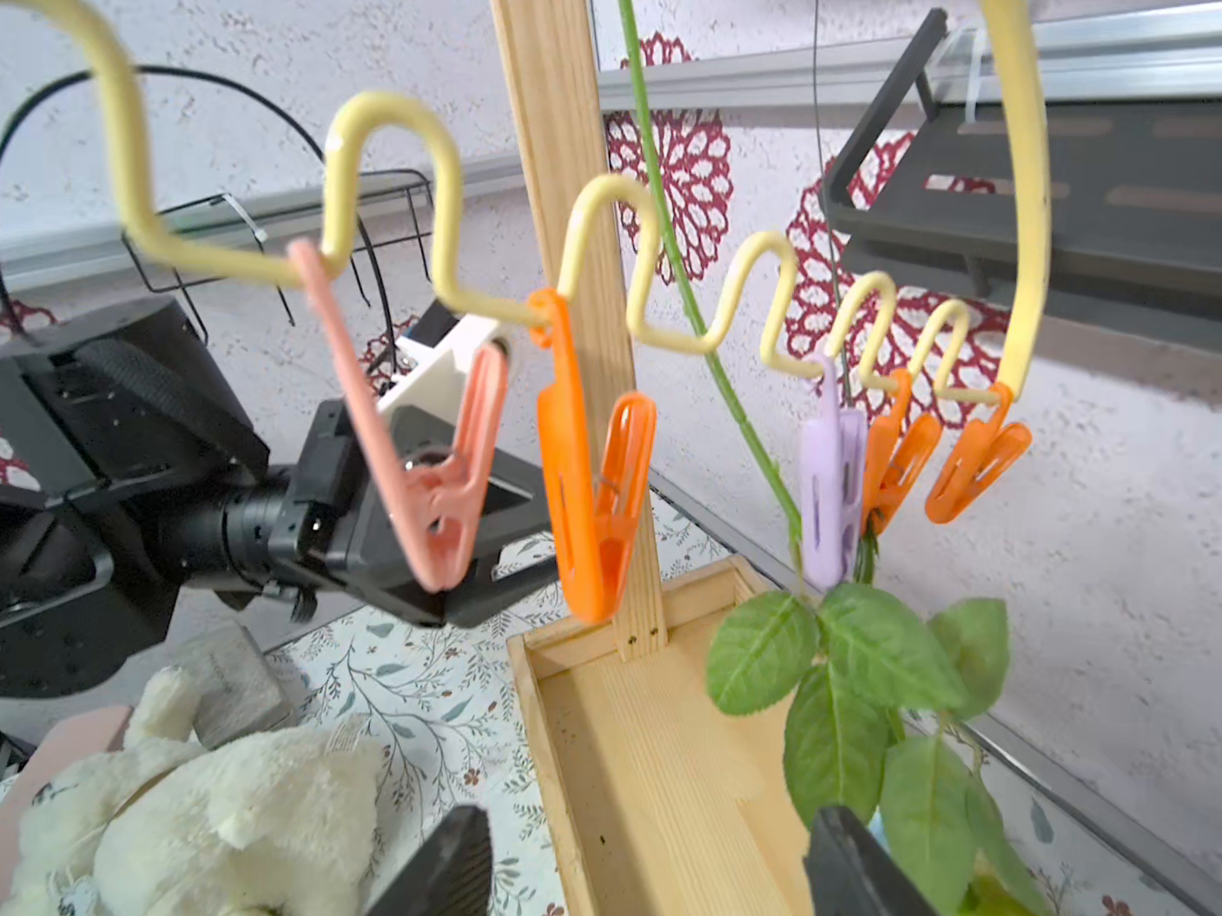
If you stretched a string from the green leaf @ column 762, row 649 straight to the lilac clothespin @ column 831, row 436, how long would it be?
Just about 8.3 cm.

Please estimate the real-world length of the green leaf @ column 762, row 649, taking its longest visible dimension.
around 5.1 cm

What depth would a depth sensor at the camera report for the green leaf @ column 762, row 649?
Maybe 23.3 cm.

